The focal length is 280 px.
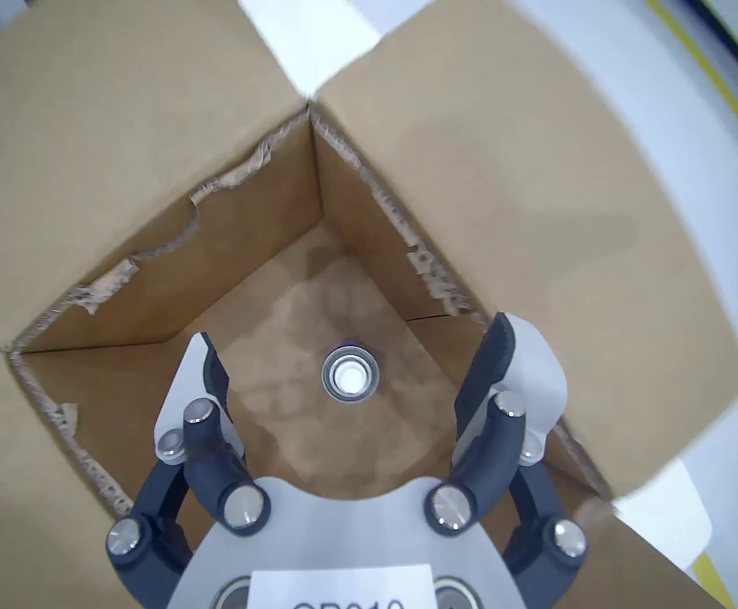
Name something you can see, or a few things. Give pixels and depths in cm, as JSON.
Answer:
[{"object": "open cardboard box", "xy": [173, 143], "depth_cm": 14.8}, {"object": "spray can", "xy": [351, 378], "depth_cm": 20.0}]

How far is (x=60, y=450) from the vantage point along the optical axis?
14.5cm

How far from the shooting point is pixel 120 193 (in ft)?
0.480

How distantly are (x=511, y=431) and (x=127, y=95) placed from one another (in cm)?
22.8

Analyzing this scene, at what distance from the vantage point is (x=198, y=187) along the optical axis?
0.155 meters

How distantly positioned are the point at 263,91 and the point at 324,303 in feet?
0.645

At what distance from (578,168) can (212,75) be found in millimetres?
207

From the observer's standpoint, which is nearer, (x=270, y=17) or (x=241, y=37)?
(x=241, y=37)

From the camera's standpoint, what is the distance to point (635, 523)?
1.034 feet

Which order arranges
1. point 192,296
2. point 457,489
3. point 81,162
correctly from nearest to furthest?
1. point 457,489
2. point 81,162
3. point 192,296

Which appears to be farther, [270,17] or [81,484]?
[270,17]

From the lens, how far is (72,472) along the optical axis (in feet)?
0.474

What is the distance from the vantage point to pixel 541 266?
5.84 inches

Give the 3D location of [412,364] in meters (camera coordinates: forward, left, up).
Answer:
(0.306, -0.056, -0.066)

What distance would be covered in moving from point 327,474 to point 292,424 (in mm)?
64

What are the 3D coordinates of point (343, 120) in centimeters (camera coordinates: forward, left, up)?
(15.5, 1.0, 10.5)

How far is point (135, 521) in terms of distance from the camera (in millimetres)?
64

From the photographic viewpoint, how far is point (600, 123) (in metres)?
0.142
